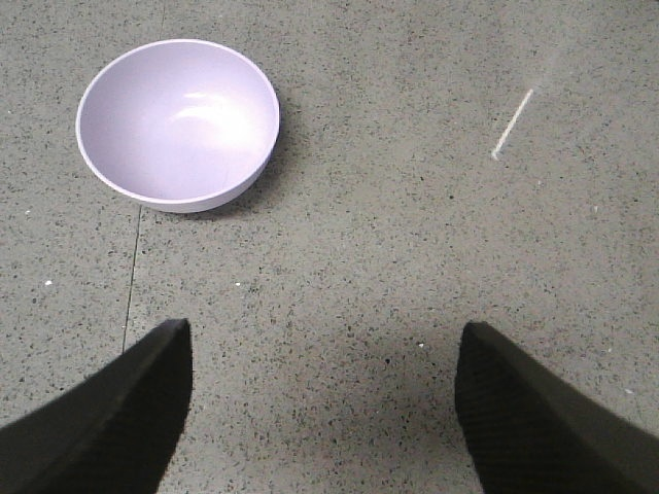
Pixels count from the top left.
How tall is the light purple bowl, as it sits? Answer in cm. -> 5.8
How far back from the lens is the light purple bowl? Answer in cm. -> 39.7
